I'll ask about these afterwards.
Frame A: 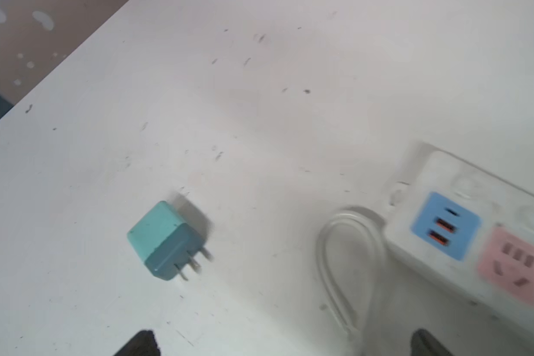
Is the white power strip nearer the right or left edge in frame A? right
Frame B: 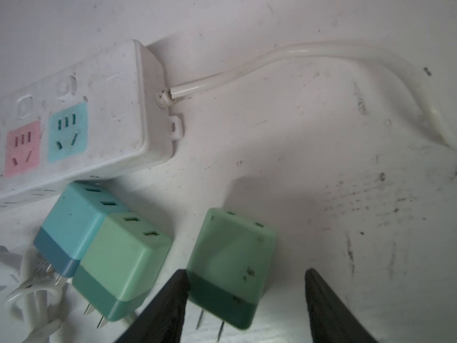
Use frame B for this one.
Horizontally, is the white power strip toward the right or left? left
